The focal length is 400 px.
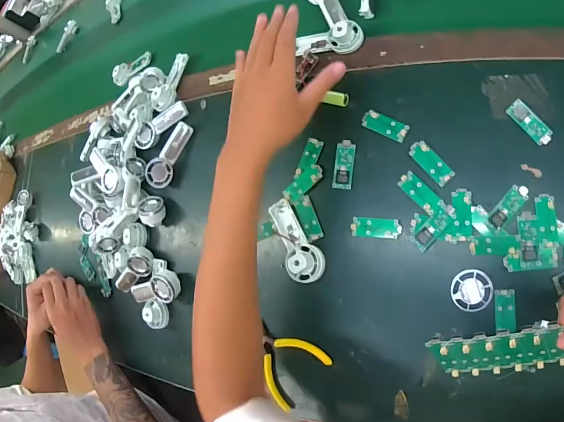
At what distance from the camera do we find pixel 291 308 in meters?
0.432

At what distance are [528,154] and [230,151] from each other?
0.277 meters

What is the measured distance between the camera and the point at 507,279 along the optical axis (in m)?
0.313

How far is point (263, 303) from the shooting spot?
459mm

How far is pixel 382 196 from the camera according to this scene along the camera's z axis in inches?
15.27

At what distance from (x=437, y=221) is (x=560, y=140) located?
14.5 cm

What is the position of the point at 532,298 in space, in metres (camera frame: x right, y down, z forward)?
(0.221, 0.081, 0.299)

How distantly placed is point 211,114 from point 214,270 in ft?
0.882

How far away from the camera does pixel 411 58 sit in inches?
15.31

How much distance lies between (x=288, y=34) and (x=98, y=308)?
52.7cm

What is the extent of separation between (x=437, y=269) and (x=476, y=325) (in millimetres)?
67

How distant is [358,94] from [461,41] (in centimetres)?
12.6

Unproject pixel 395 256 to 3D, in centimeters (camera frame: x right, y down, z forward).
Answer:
(11.0, 4.5, 37.3)

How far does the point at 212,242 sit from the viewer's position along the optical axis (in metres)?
0.346

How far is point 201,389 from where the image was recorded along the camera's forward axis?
1.127ft

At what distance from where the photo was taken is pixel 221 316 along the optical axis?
32.9 centimetres

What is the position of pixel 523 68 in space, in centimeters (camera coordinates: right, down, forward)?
(23.2, -15.0, 32.5)

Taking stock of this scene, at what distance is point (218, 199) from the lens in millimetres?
352
